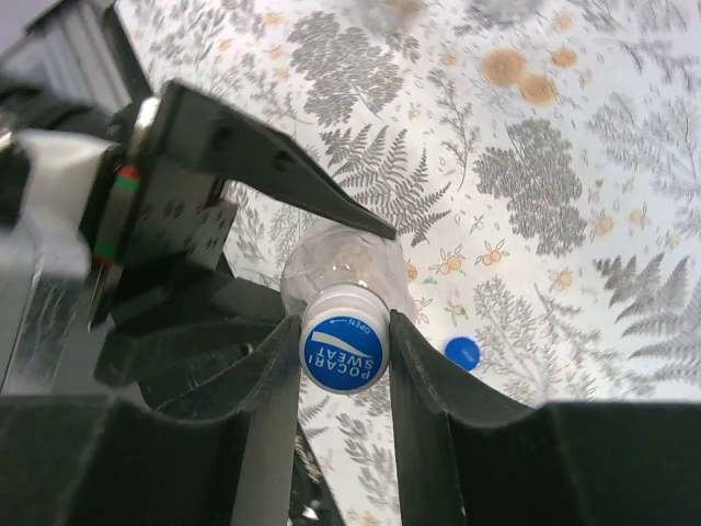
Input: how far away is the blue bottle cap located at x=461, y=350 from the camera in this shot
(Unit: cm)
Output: 36.5 centimetres
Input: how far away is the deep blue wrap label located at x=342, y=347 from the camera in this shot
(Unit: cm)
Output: 12.9 centimetres
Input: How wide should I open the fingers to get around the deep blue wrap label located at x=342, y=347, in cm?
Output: 2.3 centimetres
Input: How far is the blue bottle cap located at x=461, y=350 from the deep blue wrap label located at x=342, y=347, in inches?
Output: 10.2 inches
